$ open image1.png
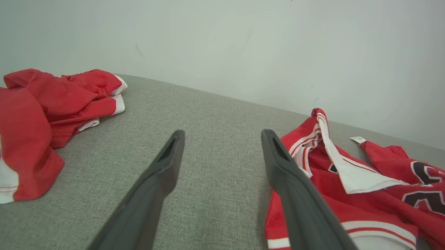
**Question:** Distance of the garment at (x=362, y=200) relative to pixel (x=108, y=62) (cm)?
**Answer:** I get 66.4 cm.

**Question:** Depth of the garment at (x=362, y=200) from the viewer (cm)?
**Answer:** 20.6 cm, roughly.

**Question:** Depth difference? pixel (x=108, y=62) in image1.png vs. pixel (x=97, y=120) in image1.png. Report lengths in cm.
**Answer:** by 31.9 cm

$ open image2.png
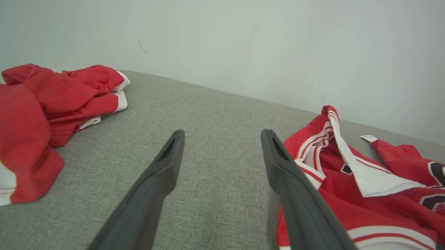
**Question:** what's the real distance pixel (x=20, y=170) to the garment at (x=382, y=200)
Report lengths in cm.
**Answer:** 33.2 cm or so.

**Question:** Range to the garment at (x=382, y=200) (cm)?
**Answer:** Looks like 19.4 cm.

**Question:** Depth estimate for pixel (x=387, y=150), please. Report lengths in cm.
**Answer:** 28.7 cm from the camera.

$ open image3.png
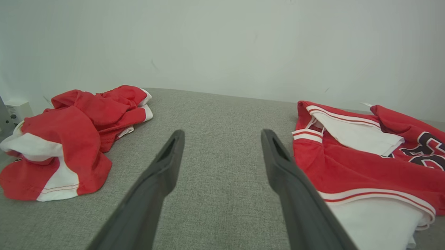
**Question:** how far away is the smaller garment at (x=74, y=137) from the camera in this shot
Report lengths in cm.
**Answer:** Roughly 21.1 cm.

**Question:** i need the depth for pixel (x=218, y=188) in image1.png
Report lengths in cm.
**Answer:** 20.3 cm.

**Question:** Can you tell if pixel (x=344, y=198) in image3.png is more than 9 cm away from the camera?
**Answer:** Yes.

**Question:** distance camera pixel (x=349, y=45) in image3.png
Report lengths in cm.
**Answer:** That's 53.3 cm.

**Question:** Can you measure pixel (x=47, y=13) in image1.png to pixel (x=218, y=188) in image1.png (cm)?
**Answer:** Estimated: 68.9 cm.

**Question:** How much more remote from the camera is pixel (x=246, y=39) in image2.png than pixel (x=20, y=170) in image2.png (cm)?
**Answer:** Around 35.5 cm deeper.

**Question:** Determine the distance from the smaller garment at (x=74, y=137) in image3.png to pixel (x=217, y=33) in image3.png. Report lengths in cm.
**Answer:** Estimated: 45.7 cm.

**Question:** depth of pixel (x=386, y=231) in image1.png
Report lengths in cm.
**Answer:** Its depth is about 17.1 cm.

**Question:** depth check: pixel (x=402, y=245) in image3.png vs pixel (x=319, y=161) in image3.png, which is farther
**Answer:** I think pixel (x=319, y=161) in image3.png.

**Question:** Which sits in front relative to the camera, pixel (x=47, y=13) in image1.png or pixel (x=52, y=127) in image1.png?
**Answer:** Pixel (x=52, y=127) in image1.png is nearer.

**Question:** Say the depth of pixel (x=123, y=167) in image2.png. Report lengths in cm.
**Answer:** Pixel (x=123, y=167) in image2.png sits about 19.1 cm away.

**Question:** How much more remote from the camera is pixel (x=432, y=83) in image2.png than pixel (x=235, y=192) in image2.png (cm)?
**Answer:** By about 33.2 cm.

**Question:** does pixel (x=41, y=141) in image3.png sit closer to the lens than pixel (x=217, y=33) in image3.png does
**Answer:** Yes.

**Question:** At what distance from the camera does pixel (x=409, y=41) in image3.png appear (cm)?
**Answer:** Depth: 51.4 cm.

